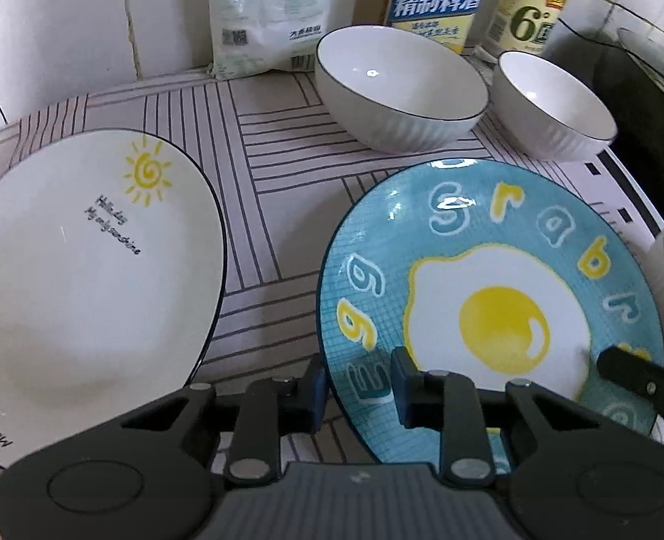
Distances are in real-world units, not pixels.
The estimated distance from point column 87, row 467 to point column 558, row 84 is 409 mm.
Along the camera's viewing axis, point column 534, row 264 is 211 mm out.
Comparing how far point column 413, row 6 and point column 558, row 84 are from the camera, the farther is point column 558, row 84.
The range from the camera to point column 456, row 86 is 249 mm.
Of point column 416, row 358 and point column 87, row 467, the lower depth value goes to point column 87, row 467.
